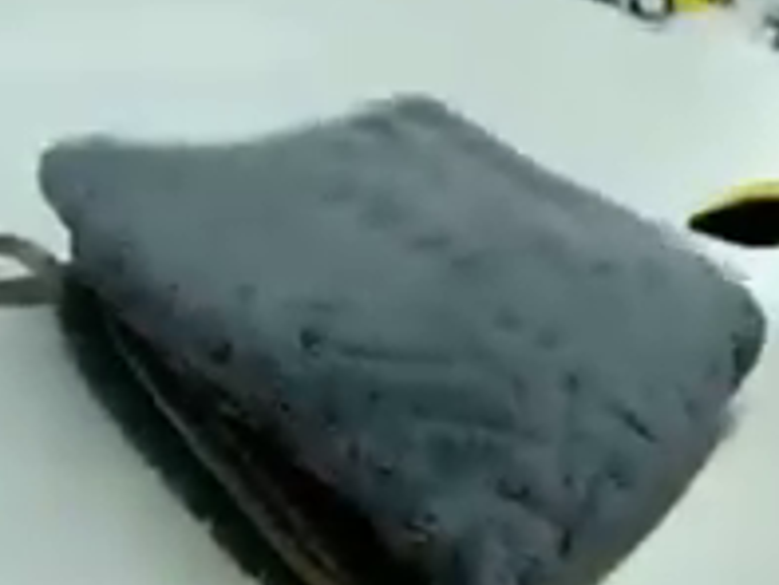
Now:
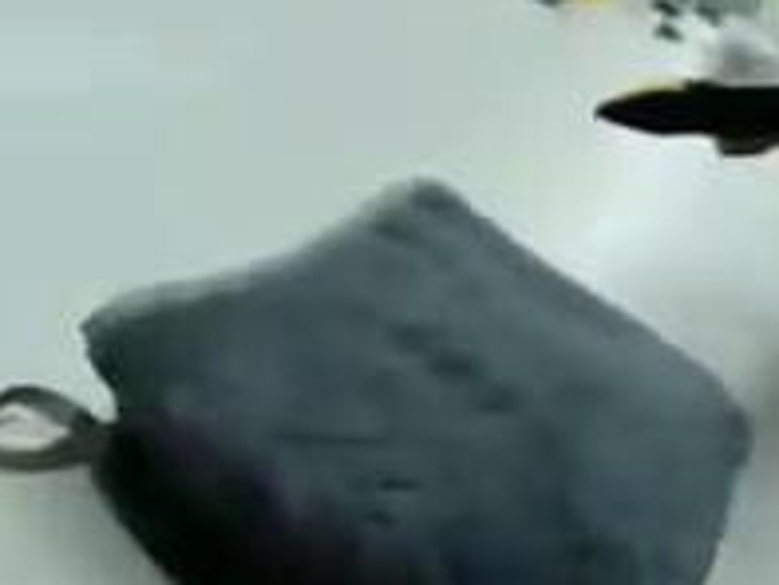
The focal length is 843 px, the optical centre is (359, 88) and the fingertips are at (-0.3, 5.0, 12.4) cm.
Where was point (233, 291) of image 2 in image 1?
[186, 157]
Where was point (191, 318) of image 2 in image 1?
[141, 172]
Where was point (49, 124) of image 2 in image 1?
[93, 89]
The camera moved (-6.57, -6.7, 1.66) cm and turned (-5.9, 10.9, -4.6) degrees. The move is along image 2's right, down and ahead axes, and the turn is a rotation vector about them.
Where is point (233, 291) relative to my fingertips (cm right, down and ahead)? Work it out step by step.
Match in image 1: (186, 157)
Lens distortion: small
Corrected for the turn = (186, 157) rotated by (5.9, -10.9, 4.6) degrees = (9, 50)
Shift in y = 50 - 291 = -241 px
Pixels from centre = 50 - 88 = -38 px
Depth = (focal length * move down - pixels from centre * move ahead) / shift = (843 * (-6.7) - (-38) * 1.66) / (-241) = (-5648.1 - (-63.08)) / (-241) = -5585.02 / (-241) = 23.2 cm
Right of the camera ≈ -3.6 cm
Down from the camera ≈ 5.8 cm
Offset = (right, down, depth) - fingertips = (-3.6, 5.8, 23.2) - (-0.3, 5.0, 12.4) = (-3.3, 0.8, 10.8) cm
Would the fingertips close on that exact spot? no
